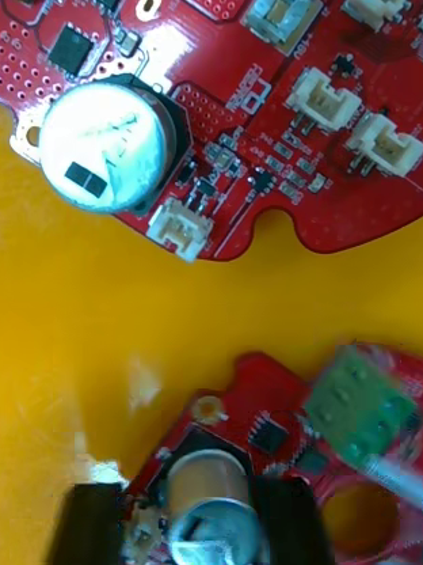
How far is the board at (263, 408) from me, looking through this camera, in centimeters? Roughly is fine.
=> Its depth is about 11 centimeters.
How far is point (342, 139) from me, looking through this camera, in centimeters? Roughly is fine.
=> Its depth is about 8 centimeters.
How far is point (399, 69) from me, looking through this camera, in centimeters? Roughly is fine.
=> Its depth is about 7 centimeters.
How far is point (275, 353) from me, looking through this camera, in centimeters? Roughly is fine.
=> Its depth is about 11 centimeters.
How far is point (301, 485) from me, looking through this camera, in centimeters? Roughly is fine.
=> Its depth is about 10 centimeters.
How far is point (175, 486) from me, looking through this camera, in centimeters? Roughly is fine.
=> Its depth is about 11 centimeters.
